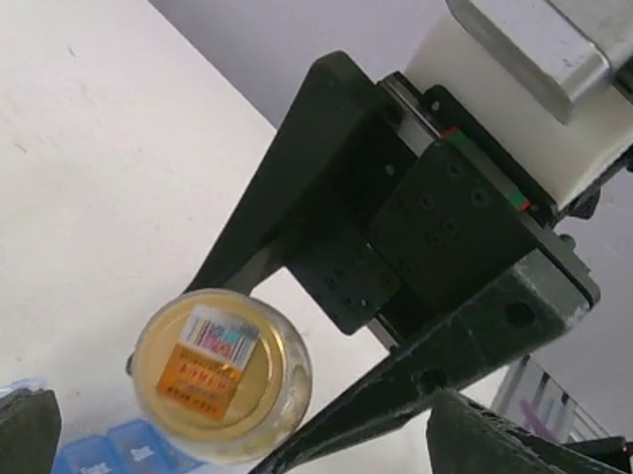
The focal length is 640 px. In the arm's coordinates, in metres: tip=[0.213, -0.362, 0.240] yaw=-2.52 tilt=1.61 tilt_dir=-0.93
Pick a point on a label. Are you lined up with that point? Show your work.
Label: pixel (211, 356)
Going straight down, the gripper lands at: (223, 419)
Error right in the image: about -0.006 m
Error up in the image: about 0.014 m
Image right, in the arm's axes = (cos(yaw), sin(yaw)) = (cos(-2.52), sin(-2.52)) = (-0.813, -0.582)
Image up, in the arm's axes = (-sin(yaw), cos(yaw)) = (0.582, -0.813)
Move = error right * image right + error up * image up = -0.006 * (-0.813, -0.582) + 0.014 * (0.582, -0.813) = (0.013, -0.008) m
Goal = tip + move = (0.213, -0.362) + (0.013, -0.008) = (0.226, -0.370) m
Distance to move = sqrt(0.013^2 + (-0.008)^2) = 0.015 m
Lined up (within 0.02 m)? 0.015 < 0.02, so yes
